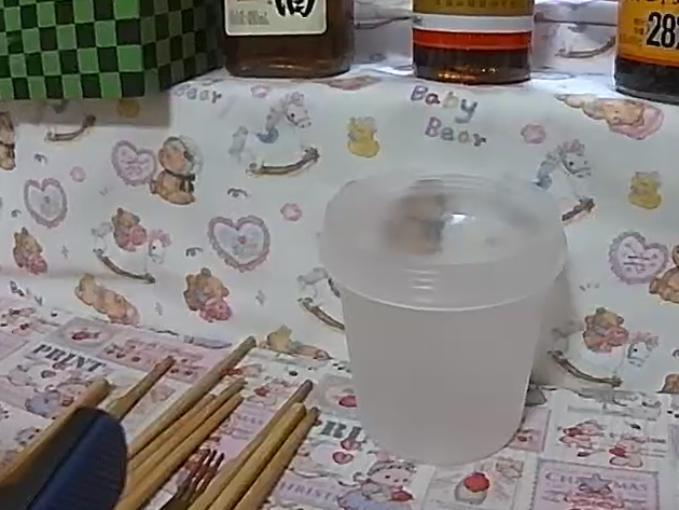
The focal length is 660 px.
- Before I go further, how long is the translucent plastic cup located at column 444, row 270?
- Probably 12.9 centimetres.
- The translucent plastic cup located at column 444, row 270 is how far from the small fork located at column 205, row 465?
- roughly 13.6 centimetres
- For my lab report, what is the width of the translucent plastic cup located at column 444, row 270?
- About 7.5 centimetres across.
